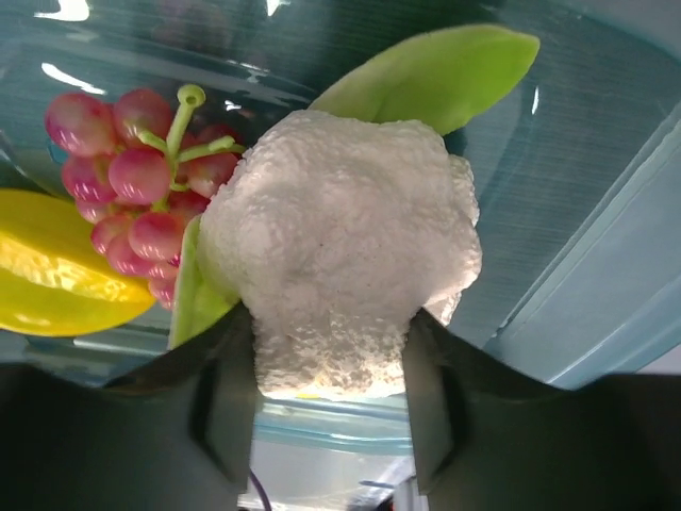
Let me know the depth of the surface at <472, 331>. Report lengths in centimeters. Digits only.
28.0
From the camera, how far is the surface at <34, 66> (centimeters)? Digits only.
16.6
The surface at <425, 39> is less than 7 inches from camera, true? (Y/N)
Y.
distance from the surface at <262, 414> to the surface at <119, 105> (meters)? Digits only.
0.356
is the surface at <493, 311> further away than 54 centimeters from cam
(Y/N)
N.
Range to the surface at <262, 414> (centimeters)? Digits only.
41.9
